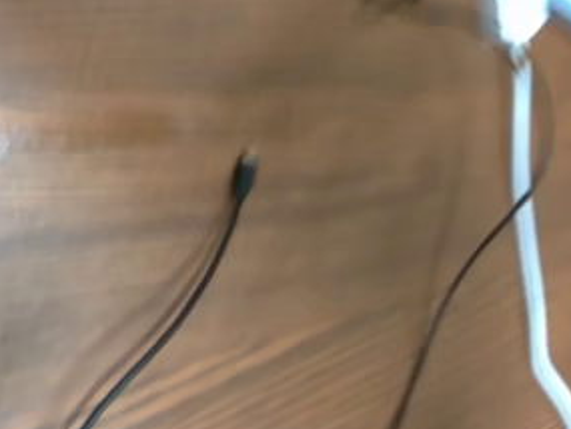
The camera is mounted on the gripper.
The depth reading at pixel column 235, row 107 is 421 mm.
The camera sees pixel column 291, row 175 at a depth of 445 mm.
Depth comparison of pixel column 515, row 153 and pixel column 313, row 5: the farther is pixel column 515, row 153.
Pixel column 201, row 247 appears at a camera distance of 404 mm.
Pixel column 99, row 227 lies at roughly 367 mm from the camera.
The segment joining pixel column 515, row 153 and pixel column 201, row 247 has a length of 332 mm.
